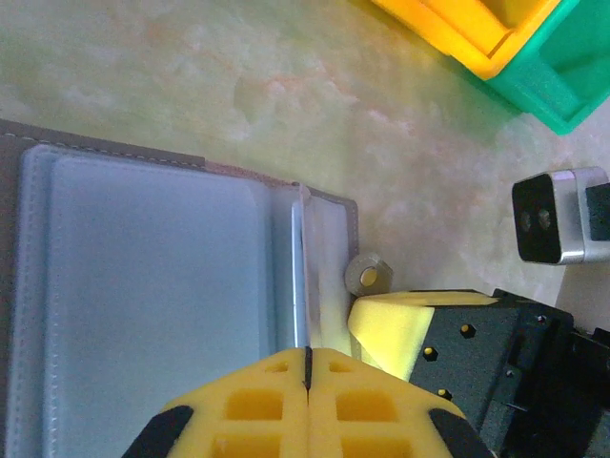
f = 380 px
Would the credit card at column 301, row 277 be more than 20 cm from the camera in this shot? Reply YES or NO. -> NO
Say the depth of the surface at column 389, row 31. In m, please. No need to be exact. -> 0.23
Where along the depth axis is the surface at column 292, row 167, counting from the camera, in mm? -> 175
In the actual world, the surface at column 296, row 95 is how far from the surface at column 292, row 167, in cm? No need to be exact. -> 4
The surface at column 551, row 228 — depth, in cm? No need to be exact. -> 16
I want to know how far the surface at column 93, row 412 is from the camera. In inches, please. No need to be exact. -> 4
